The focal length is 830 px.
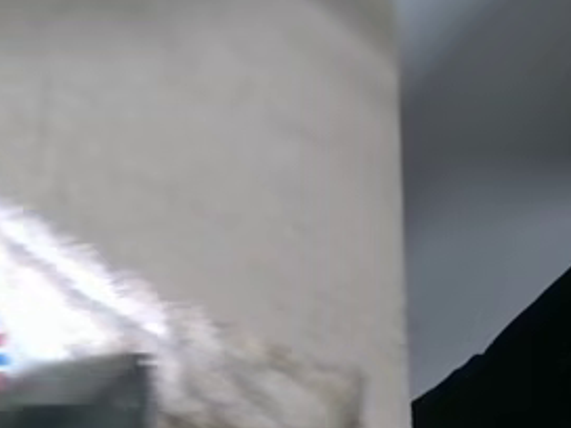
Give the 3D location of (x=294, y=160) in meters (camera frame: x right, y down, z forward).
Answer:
(0.003, -0.014, 0.221)

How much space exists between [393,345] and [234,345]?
5.8 centimetres

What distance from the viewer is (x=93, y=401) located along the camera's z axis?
8.4 cm

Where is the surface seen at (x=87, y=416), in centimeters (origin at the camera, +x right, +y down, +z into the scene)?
(-2.0, 2.0, 8.1)

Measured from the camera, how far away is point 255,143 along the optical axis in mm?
214

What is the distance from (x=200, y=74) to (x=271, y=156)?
28 mm

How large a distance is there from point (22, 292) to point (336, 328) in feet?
0.279

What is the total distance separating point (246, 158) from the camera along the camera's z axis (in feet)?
0.682

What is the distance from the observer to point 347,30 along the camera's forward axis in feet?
0.957

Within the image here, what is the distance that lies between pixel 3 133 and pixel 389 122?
0.142 m

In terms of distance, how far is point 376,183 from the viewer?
24.0cm

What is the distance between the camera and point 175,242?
6.62 inches

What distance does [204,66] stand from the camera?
8.69 inches

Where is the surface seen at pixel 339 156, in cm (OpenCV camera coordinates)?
(1.5, -1.6, 23.7)

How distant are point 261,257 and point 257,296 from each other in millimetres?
14

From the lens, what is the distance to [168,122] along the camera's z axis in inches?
7.73

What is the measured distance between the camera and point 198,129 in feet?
0.663
